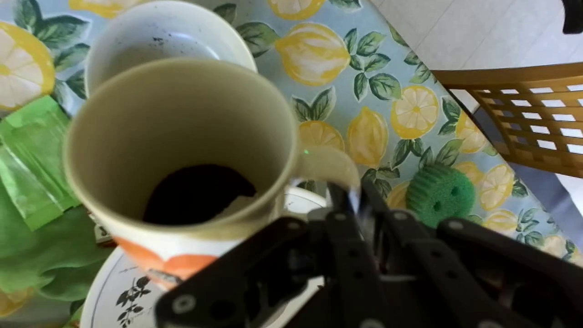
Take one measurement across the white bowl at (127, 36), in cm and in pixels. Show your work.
Physical size: about 11.7 cm
Edges: (88, 53), (235, 31)
Apparent size = sqrt((235 - 88)^2 + (53 - 31)^2) = 149 px
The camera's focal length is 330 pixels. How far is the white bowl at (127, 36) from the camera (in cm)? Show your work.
Depth = focal length * physical size / apparent size = 330 * 11.7 / 149 = 25.9 cm
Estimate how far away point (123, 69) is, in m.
0.298
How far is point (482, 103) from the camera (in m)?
0.839
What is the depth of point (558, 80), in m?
0.614
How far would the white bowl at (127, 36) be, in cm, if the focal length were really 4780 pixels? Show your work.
Depth = focal length * physical size / apparent size = 4780 * 11.7 / 149 = 375.3 cm
